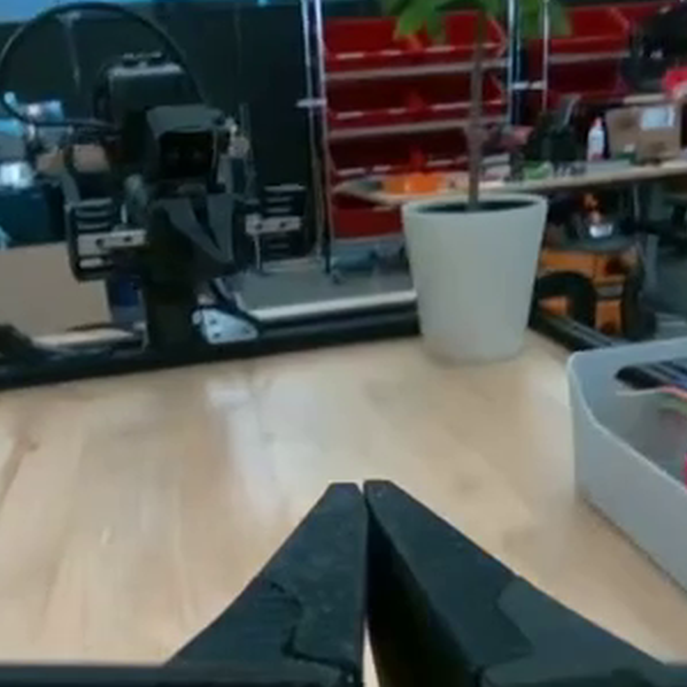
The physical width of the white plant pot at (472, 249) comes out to 11 cm.
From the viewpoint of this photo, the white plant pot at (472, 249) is 64 cm away.
